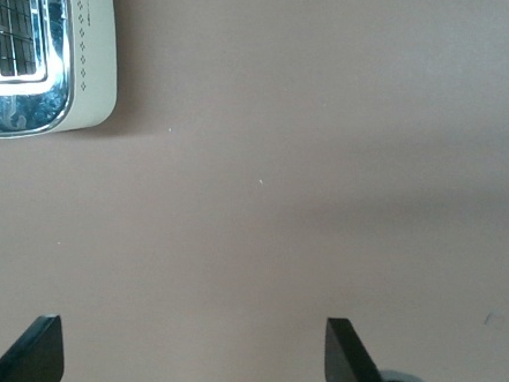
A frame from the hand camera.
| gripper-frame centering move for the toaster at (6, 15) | left by 204mm, up by 196mm |
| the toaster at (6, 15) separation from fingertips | 409mm |
